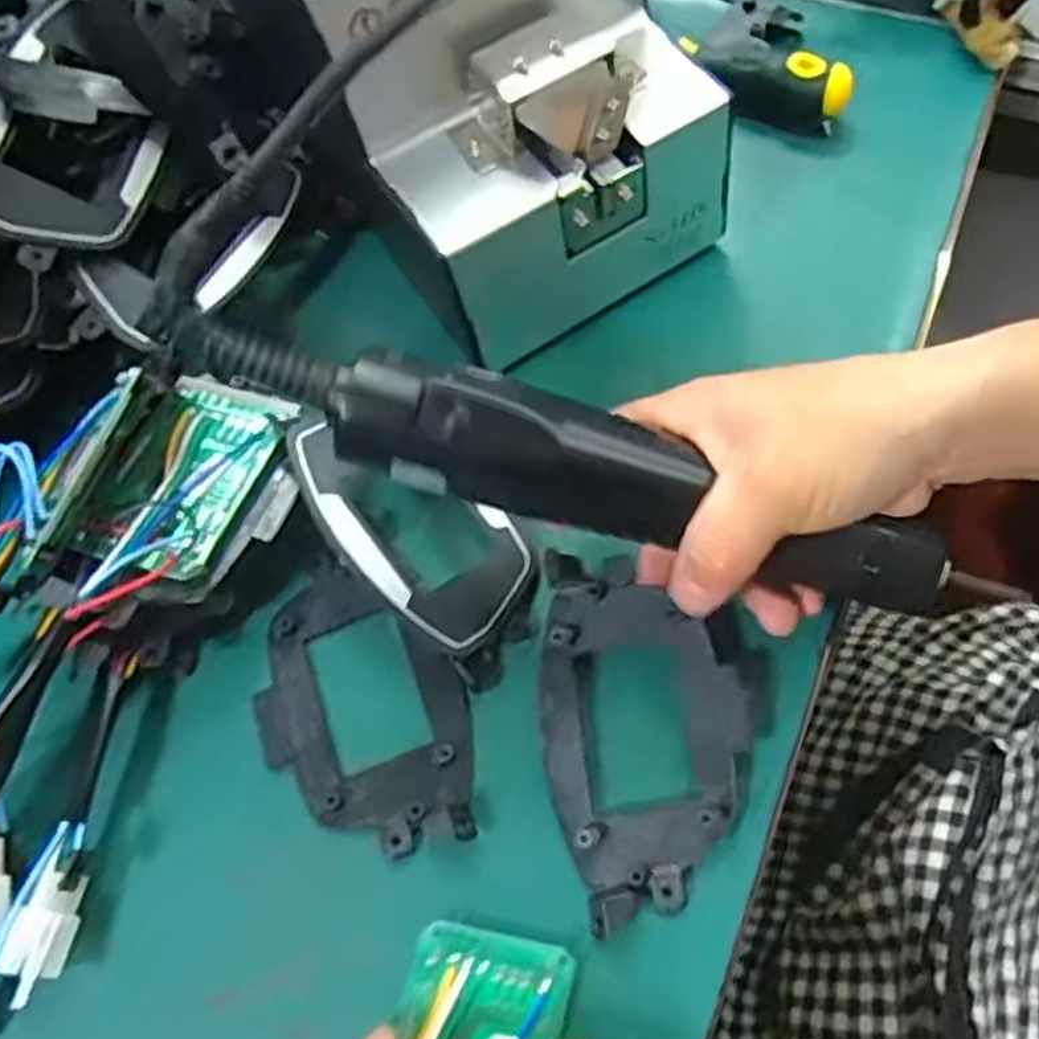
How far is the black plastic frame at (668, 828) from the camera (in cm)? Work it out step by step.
Edge pixels: (625, 560), (603, 941)
Real size ≈ 12.9 cm
Size in pixels = √((625 − 603)² + (941 − 560)²) = 382 px
Focal length ≈ 910 px
Distance = focal length × real size ÷ size in pixels = 910 × 12.9 ÷ 382 = 30.7 cm
